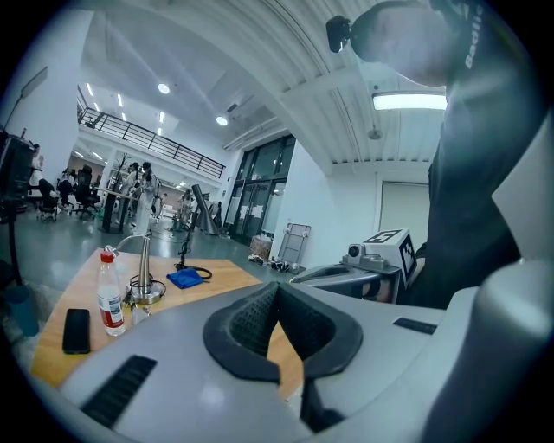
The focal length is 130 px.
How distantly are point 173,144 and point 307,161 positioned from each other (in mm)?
5080

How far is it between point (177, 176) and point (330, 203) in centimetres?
557.8

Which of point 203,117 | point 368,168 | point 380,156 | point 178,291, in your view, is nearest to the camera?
point 178,291

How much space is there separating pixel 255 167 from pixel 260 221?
2.252 meters

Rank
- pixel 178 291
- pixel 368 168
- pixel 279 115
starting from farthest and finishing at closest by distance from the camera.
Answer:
pixel 368 168 → pixel 279 115 → pixel 178 291

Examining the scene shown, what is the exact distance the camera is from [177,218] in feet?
12.332

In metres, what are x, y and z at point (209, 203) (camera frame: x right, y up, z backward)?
(-2.818, 0.700, -5.101)

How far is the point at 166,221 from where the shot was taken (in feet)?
12.056

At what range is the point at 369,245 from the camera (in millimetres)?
170

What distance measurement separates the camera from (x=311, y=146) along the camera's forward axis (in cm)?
208.4

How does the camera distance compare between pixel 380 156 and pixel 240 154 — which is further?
pixel 240 154

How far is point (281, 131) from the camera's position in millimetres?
3965

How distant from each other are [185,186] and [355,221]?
595.7 cm

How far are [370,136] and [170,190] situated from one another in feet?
19.930

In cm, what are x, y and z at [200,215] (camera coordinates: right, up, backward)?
(-43.9, 2.6, -68.4)

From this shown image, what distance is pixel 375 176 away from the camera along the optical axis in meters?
2.267

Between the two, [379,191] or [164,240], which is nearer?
[379,191]

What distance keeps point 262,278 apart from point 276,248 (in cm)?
115.4

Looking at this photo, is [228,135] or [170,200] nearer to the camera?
[170,200]

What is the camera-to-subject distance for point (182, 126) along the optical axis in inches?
151.20

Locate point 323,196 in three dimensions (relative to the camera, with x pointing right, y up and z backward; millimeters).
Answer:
(1057, 542, -2875)

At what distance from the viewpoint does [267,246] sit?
3.438 m

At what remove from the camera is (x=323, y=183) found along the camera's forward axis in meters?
2.929
